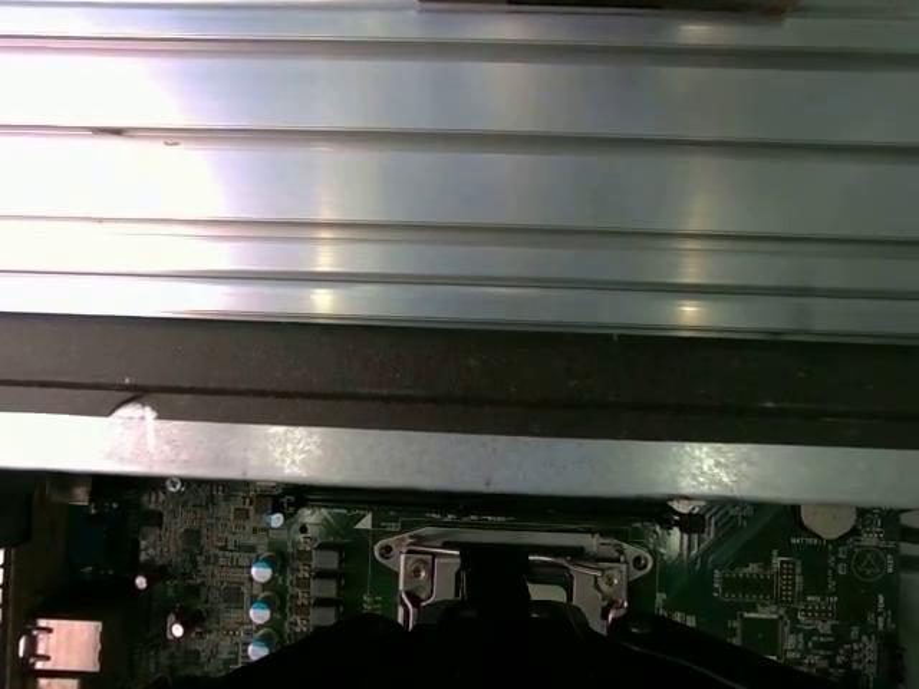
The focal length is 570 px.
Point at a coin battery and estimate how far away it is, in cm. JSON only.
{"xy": [822, 521], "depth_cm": 20.3}
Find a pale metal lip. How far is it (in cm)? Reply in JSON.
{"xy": [474, 462], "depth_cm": 6.6}
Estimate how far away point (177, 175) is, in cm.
24.5
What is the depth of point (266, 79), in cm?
24.1
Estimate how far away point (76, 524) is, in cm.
20.5
